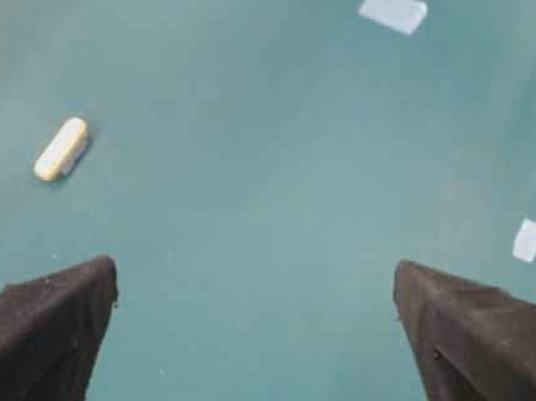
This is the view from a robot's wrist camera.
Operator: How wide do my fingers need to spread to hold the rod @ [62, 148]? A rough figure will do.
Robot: 13 mm
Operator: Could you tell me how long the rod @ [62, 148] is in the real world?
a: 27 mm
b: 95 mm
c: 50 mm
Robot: a
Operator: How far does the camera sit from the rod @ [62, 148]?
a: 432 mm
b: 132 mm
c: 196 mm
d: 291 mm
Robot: d
